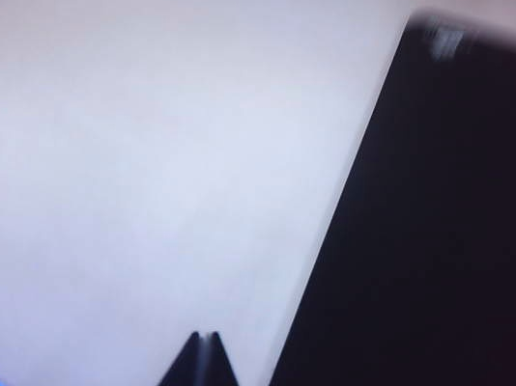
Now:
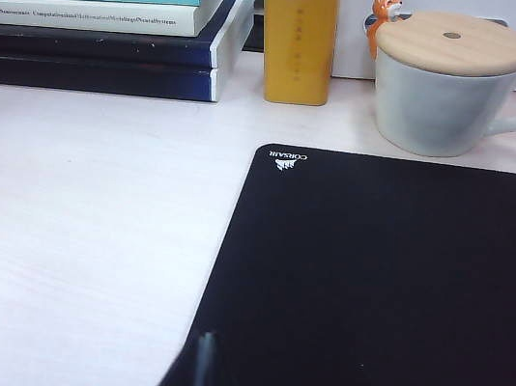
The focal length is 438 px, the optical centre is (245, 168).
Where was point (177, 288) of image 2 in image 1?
[311, 175]
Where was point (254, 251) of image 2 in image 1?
[413, 146]
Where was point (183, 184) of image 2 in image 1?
[314, 49]
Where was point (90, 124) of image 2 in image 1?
out of view
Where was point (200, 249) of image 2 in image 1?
[339, 132]
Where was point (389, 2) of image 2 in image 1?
out of view
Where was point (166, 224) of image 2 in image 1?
[295, 95]
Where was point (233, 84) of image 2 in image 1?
out of view
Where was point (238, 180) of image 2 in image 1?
[385, 54]
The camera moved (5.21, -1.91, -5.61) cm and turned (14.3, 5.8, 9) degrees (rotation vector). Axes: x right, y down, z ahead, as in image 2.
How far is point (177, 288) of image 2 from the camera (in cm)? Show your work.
In image 1: (311, 175)
Lens distortion: small
Corrected for the turn = (311, 175) rotated by (-14.3, -5.8, -9) degrees = (277, 279)
Disparity in x = 277 - 177 = 100 px
Pixels from centre = 277 - 245 = 32 px
Depth = (focal length × move right - pixels from centre × move ahead) / disparity = (438 × 5.21 - 32 × (-5.61)) / 100 = (2281.98 - (-179.52)) / 100 = 2461.5 / 100 = 24.6 cm
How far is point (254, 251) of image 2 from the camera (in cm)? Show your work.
In image 1: (413, 146)
Lens distortion: small
Corrected for the turn = (413, 146) rotated by (-14.3, -5.8, -9) degrees = (369, 233)
Disparity in x = 369 - 254 = 115 px
Pixels from centre = 369 - 245 = 124 px
Depth = (focal length × move right - pixels from centre × move ahead) / disparity = (438 × 5.21 - 124 × (-5.61)) / 115 = (2281.98 - (-695.64)) / 115 = 2977.62 / 115 = 25.9 cm
